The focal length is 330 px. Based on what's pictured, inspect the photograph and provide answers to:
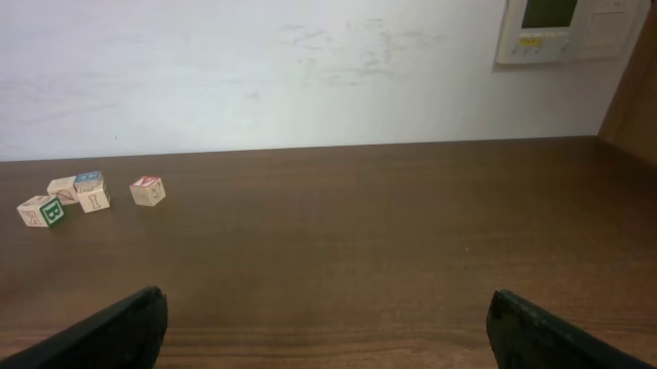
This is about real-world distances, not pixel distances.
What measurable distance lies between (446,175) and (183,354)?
0.43 m

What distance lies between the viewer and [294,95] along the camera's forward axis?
0.59 m

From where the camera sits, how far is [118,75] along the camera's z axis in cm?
56.0

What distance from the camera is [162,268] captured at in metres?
0.36

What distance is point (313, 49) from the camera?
0.55 meters

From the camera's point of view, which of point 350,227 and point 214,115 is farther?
point 214,115

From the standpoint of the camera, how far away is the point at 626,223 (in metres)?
0.40

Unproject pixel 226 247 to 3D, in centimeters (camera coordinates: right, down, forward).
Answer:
(-11.6, 7.5, 38.8)

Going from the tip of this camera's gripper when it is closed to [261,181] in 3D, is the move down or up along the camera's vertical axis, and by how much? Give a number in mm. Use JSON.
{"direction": "up", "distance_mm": 37}

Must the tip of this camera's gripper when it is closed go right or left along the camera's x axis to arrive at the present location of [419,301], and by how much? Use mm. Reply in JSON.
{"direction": "right", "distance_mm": 88}

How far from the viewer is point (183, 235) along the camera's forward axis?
0.41 meters

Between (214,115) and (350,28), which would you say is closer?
(350,28)

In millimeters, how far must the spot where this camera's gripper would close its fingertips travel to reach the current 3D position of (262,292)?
250

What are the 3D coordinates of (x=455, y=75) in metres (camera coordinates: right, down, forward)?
(0.227, -0.189, 0.580)

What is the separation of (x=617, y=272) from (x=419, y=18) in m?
0.43

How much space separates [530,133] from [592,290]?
0.42 meters

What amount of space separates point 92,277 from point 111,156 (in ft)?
1.19

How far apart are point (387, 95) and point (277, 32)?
0.709ft

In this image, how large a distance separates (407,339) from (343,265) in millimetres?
102

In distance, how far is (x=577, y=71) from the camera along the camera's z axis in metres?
0.58

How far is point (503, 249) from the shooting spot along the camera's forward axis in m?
0.37

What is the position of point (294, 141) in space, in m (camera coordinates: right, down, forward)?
(-0.060, -0.079, 0.636)

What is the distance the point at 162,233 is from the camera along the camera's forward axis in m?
0.41

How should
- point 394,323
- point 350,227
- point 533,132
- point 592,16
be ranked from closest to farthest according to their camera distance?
point 394,323 < point 350,227 < point 592,16 < point 533,132

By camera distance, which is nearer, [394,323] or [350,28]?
[394,323]

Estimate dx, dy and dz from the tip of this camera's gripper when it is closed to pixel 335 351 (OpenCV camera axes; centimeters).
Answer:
(0.8, 10.1, 17.3)

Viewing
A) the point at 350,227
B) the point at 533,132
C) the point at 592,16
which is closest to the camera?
the point at 350,227
